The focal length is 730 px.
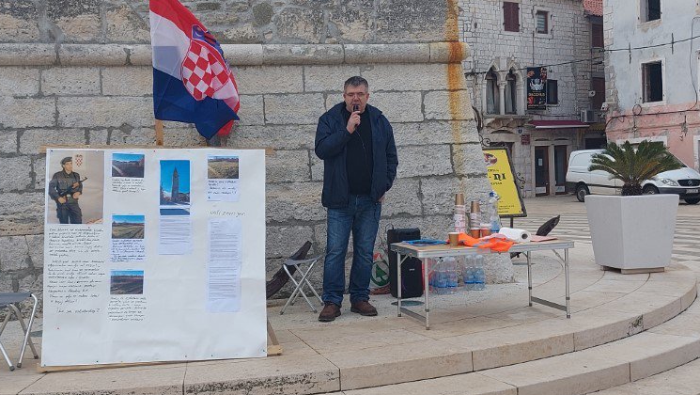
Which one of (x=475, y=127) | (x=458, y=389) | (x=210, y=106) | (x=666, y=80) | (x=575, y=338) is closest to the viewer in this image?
(x=458, y=389)

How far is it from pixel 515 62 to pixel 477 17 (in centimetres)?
272

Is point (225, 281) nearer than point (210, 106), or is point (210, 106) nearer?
point (225, 281)

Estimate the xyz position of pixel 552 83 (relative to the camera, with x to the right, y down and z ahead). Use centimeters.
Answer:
(916, -516, 3316)

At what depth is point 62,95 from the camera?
253 inches

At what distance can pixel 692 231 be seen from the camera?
1388 cm

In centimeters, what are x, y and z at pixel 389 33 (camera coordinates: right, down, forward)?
(38, -158, 706)

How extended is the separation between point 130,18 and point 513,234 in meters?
3.88

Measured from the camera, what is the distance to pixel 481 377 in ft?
14.4

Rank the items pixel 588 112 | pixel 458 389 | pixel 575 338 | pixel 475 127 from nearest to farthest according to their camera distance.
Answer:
pixel 458 389 < pixel 575 338 < pixel 475 127 < pixel 588 112

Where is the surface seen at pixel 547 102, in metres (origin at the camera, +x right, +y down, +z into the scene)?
(8.77, -4.24, 32.62)

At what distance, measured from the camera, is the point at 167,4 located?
5186 millimetres

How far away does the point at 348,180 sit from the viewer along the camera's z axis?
18.8 ft

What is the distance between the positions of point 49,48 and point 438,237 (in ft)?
12.9

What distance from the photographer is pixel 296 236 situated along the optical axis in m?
6.76

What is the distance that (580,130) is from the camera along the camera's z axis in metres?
33.5

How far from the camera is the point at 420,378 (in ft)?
14.4

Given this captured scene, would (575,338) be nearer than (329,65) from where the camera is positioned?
Yes

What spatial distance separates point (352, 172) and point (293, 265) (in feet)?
3.07

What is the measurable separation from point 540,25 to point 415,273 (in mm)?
28652

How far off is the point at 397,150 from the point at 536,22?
27561 millimetres

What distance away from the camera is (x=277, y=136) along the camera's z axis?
679 centimetres

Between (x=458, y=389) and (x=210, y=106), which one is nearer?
(x=458, y=389)
